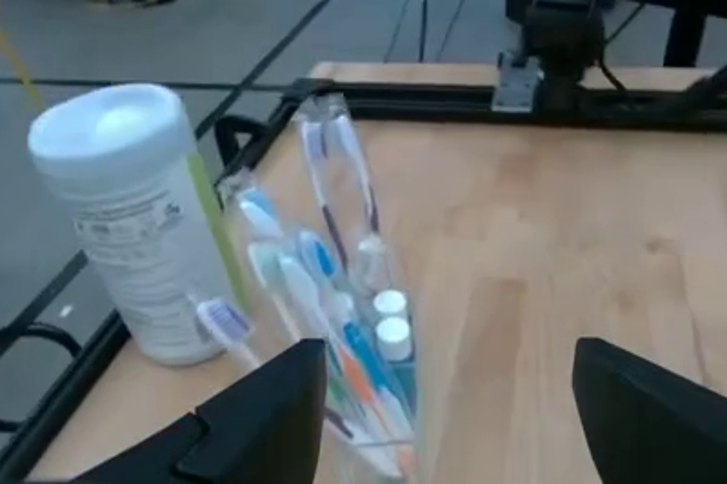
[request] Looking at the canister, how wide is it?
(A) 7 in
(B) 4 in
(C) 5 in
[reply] B
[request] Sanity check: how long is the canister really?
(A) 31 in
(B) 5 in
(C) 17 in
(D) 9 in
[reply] D
